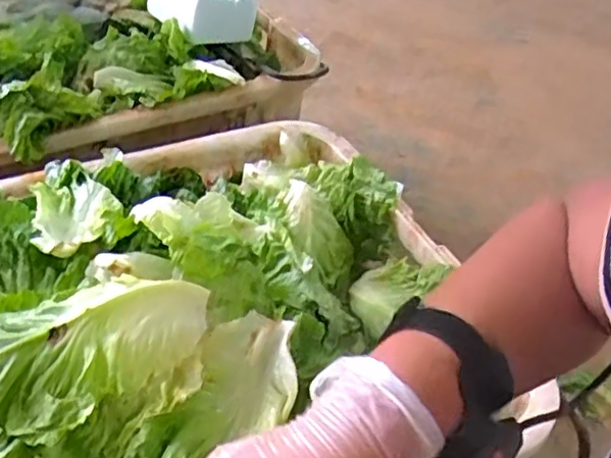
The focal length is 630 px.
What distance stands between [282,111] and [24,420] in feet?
1.897

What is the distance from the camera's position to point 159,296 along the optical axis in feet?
1.512

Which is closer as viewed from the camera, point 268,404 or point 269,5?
point 268,404

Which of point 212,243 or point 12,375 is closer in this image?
point 12,375

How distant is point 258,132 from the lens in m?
0.760

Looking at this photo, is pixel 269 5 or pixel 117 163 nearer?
pixel 117 163

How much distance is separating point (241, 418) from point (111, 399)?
0.095m

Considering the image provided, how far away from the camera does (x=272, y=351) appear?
0.480 meters

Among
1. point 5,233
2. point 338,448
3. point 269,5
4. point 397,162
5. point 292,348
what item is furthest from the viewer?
point 269,5

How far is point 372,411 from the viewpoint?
0.913ft

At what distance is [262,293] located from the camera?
509 millimetres

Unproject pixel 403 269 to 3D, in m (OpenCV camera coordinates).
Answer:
(0.101, 0.042, 0.658)

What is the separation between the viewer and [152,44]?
868 mm

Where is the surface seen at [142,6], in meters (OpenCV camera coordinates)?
(-0.244, -0.332, 0.942)

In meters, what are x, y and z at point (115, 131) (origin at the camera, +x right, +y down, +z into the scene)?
(-0.230, -0.119, 0.763)

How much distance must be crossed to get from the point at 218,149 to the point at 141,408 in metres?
0.372

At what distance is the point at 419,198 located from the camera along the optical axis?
127.3cm

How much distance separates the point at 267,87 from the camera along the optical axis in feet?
2.769

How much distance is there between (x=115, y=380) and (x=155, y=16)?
630 millimetres

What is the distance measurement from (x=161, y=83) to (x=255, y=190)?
0.808 feet

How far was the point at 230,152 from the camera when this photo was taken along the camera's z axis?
2.464ft

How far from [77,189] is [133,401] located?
25.5cm

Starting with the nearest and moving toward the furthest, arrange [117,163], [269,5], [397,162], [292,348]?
1. [292,348]
2. [117,163]
3. [397,162]
4. [269,5]
